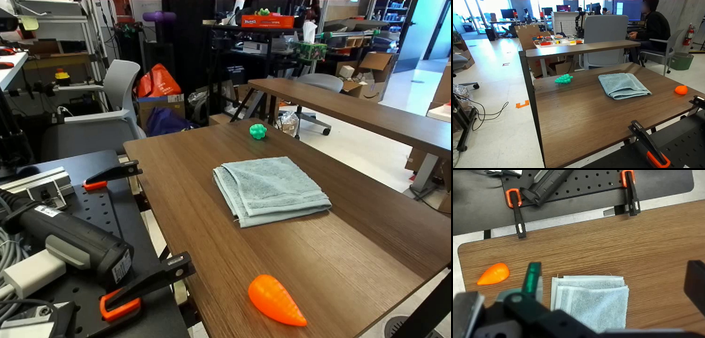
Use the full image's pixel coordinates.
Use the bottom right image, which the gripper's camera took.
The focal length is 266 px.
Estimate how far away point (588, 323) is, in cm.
63.9
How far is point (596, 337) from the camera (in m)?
0.083
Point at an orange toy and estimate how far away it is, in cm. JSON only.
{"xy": [494, 274], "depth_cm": 59.1}
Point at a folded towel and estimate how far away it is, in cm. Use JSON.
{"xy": [595, 301], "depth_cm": 64.1}
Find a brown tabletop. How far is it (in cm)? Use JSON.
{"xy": [665, 238], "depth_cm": 66.3}
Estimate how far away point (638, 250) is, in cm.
65.5
